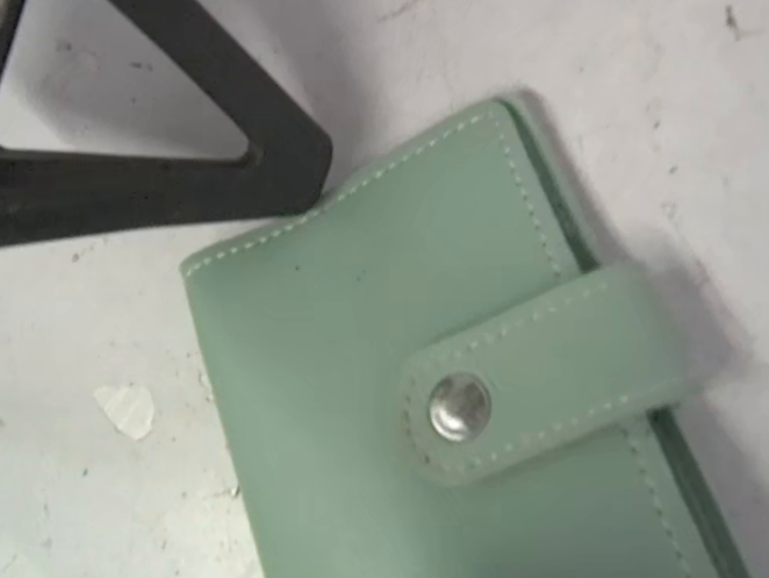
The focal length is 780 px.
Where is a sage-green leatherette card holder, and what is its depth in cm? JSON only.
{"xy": [524, 551], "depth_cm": 12.8}
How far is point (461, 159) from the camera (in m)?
0.148
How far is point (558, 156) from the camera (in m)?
0.149
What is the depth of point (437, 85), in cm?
16.2
